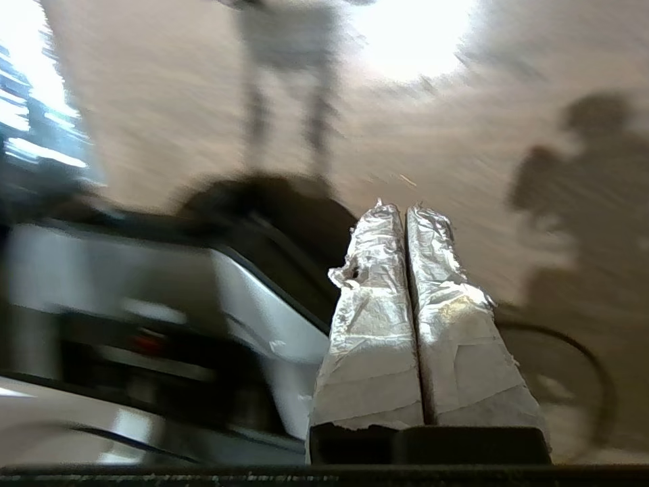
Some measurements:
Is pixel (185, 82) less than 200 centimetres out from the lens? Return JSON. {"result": true}
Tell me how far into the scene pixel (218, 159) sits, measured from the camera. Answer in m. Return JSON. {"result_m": 0.667}
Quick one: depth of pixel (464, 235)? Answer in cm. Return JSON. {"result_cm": 58.5}
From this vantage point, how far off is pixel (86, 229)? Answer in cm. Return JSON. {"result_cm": 44.2}
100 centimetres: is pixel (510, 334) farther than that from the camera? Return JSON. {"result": false}
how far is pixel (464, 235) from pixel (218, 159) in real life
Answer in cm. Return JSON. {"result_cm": 37.7}
